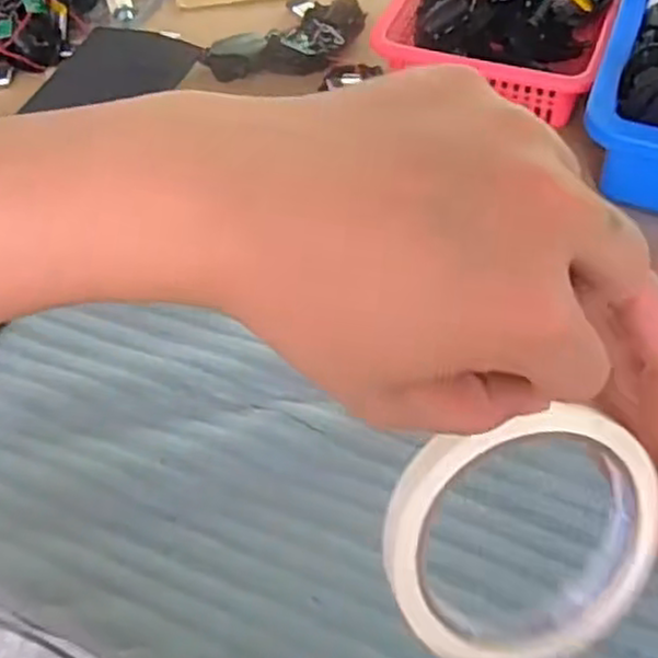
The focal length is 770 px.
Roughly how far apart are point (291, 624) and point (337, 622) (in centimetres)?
2.1

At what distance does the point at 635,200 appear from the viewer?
0.516m

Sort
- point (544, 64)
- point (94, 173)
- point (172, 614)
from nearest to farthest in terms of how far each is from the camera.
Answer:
point (94, 173), point (172, 614), point (544, 64)

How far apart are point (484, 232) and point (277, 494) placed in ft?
0.855

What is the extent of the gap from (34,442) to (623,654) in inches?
11.91

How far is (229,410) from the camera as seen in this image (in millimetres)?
441

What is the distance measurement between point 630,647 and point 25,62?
22.91 inches

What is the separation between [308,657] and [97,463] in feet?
0.466

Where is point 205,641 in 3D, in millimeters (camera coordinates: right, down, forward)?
(-57, 135, 383)

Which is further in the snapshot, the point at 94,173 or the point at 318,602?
the point at 318,602

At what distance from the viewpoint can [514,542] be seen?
42.0 cm

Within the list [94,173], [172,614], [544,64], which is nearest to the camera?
[94,173]

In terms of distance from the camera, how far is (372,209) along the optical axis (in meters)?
0.187

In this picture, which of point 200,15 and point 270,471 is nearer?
point 270,471

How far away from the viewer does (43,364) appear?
46.3 cm

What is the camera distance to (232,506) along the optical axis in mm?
416

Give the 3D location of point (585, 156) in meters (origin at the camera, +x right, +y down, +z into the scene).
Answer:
(0.183, -0.126, 0.548)

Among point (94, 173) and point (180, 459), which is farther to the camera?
point (180, 459)

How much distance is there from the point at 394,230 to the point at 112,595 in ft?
0.912

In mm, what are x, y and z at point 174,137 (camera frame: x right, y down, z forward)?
(-39, -48, 186)

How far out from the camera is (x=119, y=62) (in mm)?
627

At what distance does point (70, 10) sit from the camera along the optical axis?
63.6cm

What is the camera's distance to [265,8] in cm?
67.9
